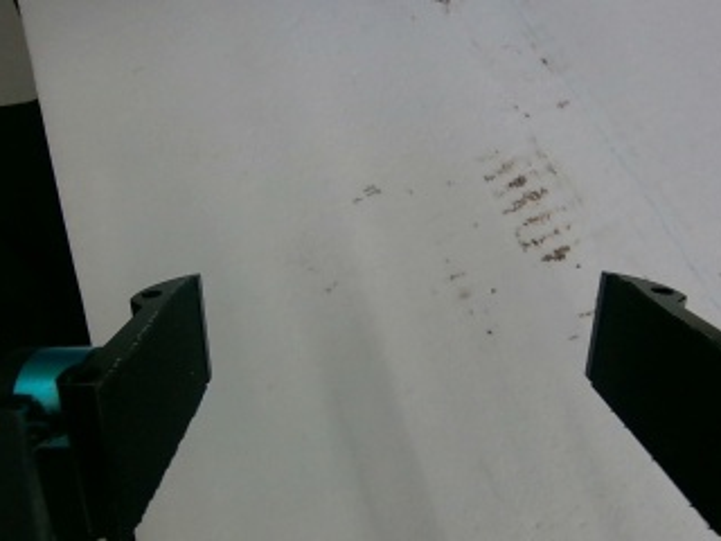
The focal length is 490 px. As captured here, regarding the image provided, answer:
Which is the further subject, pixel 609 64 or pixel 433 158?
pixel 609 64

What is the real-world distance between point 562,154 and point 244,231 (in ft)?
0.593

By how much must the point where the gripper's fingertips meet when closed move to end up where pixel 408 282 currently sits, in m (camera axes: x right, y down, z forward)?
(0.019, 0.000, 0.140)

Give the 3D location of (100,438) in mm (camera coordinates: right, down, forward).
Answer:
(-35, 22, 64)

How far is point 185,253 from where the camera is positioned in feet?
0.842

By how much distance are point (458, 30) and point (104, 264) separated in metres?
0.249

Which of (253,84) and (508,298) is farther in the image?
(253,84)

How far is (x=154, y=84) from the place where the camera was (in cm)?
29.0

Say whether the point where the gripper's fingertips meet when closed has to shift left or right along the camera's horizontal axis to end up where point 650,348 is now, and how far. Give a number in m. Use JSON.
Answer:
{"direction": "right", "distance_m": 0.045}

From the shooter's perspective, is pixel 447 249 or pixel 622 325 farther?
pixel 447 249

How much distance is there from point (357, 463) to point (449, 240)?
120 mm

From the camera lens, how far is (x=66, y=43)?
30.0 centimetres

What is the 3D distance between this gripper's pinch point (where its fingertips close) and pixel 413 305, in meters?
0.138

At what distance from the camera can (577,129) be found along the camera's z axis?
0.923 feet

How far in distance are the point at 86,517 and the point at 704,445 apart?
90mm

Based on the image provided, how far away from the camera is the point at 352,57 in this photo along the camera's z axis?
29.7cm

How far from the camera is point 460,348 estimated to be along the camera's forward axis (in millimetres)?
242

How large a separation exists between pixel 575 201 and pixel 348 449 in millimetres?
176

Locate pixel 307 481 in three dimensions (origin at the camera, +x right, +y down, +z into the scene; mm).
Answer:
(-24, 96, 223)

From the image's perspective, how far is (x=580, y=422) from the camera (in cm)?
23.2

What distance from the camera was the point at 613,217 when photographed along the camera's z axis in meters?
0.265

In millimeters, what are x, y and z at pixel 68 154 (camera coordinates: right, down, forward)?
(-167, -67, 275)

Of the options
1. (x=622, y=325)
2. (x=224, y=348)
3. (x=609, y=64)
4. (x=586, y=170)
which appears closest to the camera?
(x=622, y=325)

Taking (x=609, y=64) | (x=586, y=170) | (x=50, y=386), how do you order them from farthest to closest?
1. (x=609, y=64)
2. (x=586, y=170)
3. (x=50, y=386)

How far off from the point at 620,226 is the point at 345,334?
157mm

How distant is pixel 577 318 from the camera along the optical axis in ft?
0.812

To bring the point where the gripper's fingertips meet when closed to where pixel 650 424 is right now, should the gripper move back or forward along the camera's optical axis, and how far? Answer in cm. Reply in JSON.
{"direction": "back", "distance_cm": 2.6}
